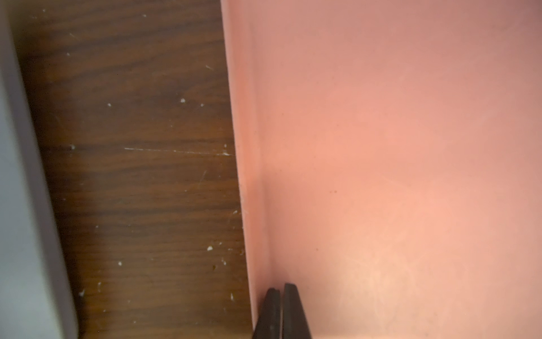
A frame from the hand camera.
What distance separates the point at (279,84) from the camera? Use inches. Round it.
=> 4
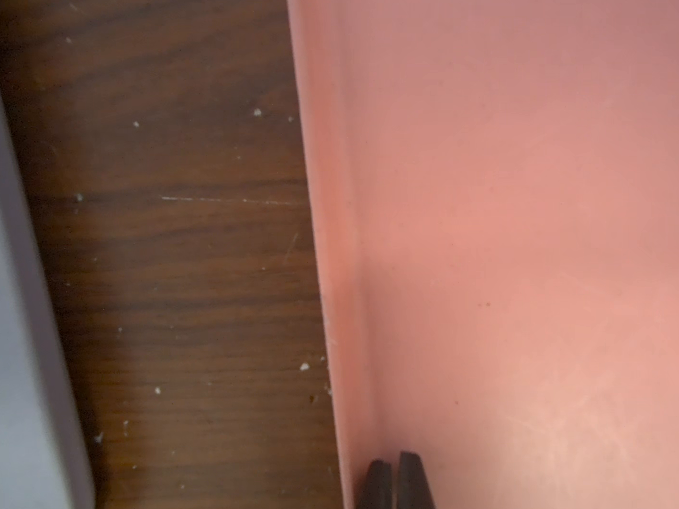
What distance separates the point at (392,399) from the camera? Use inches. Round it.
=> 4
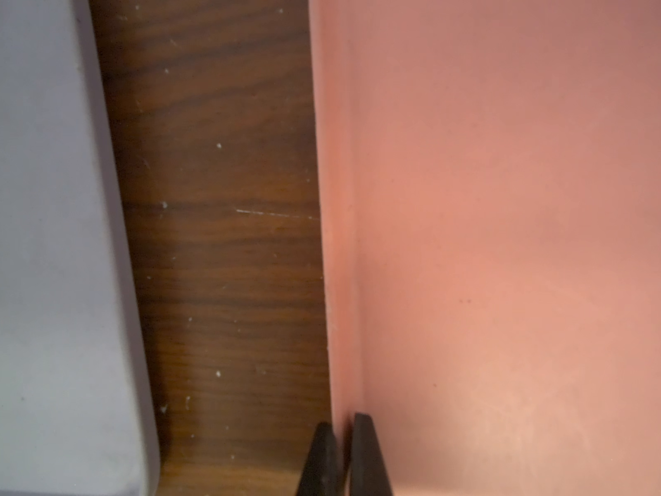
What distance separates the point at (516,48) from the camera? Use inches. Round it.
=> 3
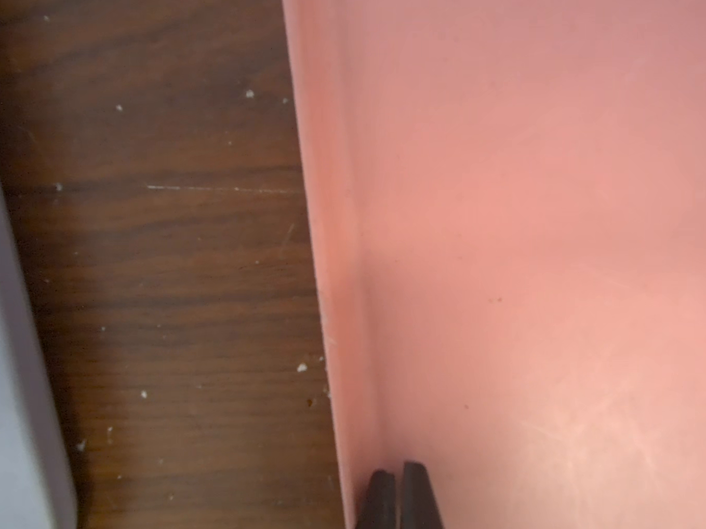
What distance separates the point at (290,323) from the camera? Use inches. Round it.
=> 4
